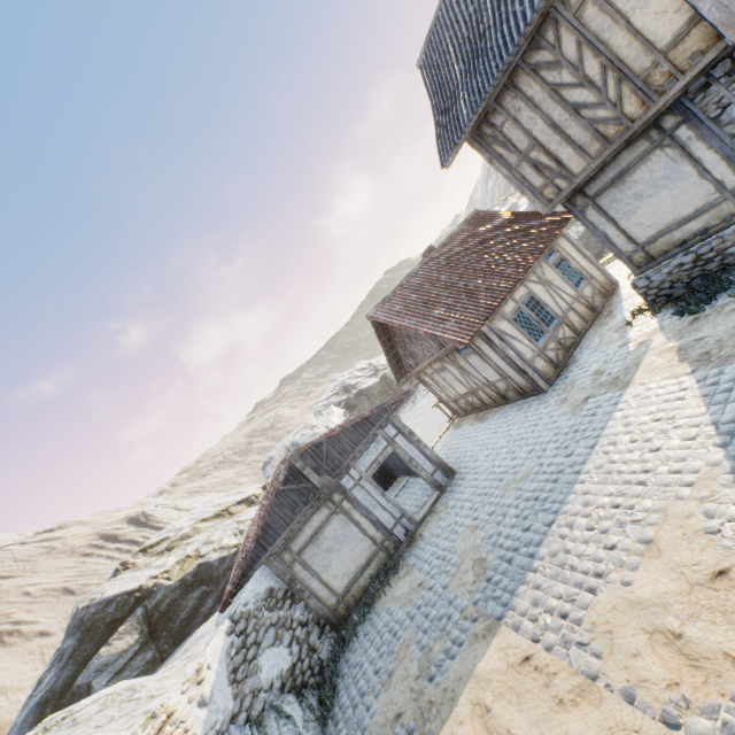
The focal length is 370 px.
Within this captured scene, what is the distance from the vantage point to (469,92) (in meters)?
9.11

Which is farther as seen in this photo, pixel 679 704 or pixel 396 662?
pixel 396 662

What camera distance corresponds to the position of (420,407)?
26.0 metres

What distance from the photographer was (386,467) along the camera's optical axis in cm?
1764

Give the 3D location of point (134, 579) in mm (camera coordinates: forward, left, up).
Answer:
(19297, 12211, -11126)

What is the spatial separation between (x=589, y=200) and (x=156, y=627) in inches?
993

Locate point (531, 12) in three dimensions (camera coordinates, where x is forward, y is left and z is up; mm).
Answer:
(6941, -3091, 6714)

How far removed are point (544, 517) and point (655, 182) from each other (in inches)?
313

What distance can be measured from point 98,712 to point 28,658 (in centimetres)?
3110

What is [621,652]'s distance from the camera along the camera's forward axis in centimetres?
449

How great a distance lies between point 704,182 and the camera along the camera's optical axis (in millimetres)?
7871

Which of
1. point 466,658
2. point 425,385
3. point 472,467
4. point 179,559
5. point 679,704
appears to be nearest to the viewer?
point 679,704

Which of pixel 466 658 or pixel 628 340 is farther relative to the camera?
pixel 628 340

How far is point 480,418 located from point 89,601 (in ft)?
69.3

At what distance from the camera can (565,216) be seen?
14.0m

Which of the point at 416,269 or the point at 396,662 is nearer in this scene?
the point at 396,662

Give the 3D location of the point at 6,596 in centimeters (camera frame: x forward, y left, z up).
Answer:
(3762, 3698, -2346)

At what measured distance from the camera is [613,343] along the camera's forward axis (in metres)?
10.5

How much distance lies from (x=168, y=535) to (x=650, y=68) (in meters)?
29.1

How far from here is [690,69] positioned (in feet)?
21.3

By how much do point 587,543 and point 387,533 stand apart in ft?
21.0

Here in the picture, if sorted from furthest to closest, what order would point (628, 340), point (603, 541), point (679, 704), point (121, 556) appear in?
point (121, 556) → point (628, 340) → point (603, 541) → point (679, 704)

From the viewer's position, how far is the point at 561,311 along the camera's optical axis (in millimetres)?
12625
